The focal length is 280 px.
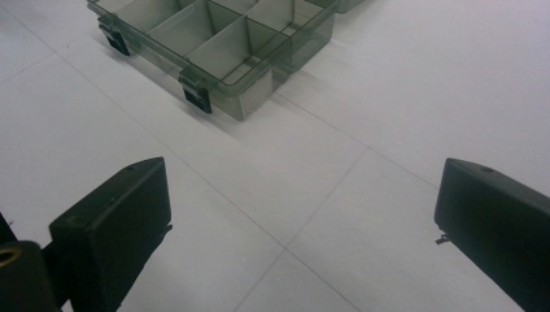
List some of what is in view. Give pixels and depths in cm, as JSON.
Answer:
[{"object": "box", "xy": [214, 39], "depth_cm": 21.3}]

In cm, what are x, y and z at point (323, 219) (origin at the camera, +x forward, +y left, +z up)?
(17.9, -3.1, -4.0)

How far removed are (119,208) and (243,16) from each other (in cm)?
20.0

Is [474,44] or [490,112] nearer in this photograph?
[490,112]

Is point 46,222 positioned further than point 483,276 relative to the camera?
Yes

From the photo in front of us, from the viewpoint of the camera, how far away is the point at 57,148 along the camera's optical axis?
0.222 metres

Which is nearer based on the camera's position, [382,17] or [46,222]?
[46,222]

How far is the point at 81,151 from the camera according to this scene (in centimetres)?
21.9

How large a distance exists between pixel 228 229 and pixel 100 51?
23.5 cm

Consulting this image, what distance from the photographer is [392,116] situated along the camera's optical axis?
8.54 inches

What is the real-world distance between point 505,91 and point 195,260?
26.4 centimetres

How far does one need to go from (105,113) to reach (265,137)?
14.0cm

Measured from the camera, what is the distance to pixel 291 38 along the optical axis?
20.7cm

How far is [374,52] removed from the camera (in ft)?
0.837

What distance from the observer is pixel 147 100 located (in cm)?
24.2

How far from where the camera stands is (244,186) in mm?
194

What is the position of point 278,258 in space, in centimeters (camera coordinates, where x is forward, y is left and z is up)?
(16.8, -0.2, -6.1)

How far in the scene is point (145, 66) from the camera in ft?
0.869
